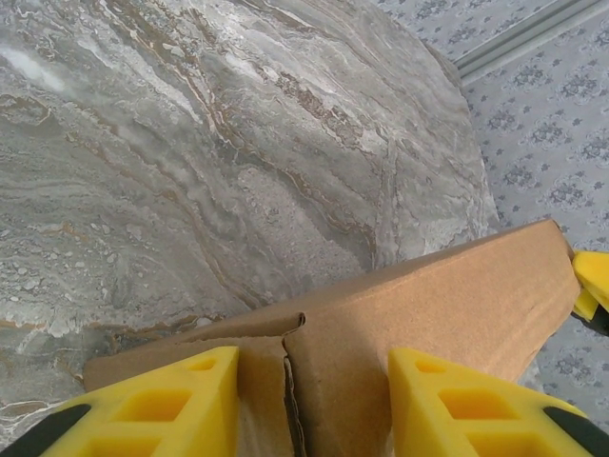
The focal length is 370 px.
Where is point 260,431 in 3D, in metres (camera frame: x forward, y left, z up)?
(0.085, 0.011, -0.047)

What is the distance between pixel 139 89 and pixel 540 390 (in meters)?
0.702

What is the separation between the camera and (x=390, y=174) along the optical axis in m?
0.438

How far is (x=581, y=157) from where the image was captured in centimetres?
62.5

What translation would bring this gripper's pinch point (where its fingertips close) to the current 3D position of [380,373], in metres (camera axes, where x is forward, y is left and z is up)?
(0.002, -0.017, -0.002)

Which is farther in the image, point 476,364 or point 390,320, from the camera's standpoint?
point 476,364

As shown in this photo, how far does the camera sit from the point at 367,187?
40.0cm

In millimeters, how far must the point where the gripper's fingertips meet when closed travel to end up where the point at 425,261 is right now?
79

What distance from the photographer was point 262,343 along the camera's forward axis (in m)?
0.086

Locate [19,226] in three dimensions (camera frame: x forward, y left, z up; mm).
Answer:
(182, 143, 1)

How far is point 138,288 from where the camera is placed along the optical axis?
0.213 m

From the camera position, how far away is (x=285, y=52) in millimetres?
363

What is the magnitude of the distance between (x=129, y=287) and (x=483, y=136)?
73.6 cm

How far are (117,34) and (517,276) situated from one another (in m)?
0.283

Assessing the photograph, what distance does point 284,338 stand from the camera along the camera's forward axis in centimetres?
8.3

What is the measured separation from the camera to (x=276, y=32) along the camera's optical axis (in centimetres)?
36.0

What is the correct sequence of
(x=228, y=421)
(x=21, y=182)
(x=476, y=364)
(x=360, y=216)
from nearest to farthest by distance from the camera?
(x=228, y=421)
(x=476, y=364)
(x=21, y=182)
(x=360, y=216)

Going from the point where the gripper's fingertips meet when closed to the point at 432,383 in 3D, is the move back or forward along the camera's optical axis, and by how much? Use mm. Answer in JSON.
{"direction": "back", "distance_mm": 23}

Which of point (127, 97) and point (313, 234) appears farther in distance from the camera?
point (313, 234)

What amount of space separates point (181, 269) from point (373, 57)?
0.391 metres

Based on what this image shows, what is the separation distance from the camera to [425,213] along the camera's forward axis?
1.555 feet

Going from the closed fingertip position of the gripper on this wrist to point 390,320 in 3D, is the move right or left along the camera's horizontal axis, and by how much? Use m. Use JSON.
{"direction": "right", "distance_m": 0.022}

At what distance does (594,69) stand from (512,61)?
13.8 cm

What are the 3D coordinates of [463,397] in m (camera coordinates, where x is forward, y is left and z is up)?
(0.069, -0.029, -0.031)

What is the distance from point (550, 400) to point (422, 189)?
1.449 feet

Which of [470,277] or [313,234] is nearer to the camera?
[470,277]

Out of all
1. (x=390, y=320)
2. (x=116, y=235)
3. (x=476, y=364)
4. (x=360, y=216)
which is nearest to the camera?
(x=390, y=320)
